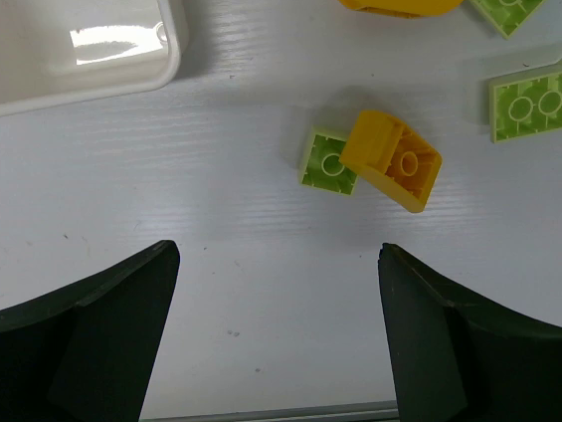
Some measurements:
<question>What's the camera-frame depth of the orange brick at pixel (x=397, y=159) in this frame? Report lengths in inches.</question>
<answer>8.1 in</answer>
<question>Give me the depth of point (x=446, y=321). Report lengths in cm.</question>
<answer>7.8 cm</answer>
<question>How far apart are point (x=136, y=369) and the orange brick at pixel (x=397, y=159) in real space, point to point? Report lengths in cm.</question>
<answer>15.6 cm</answer>
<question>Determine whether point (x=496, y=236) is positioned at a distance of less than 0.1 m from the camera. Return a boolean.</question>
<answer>False</answer>
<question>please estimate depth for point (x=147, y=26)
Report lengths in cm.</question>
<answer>20.2 cm</answer>
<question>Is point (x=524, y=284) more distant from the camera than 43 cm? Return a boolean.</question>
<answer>False</answer>
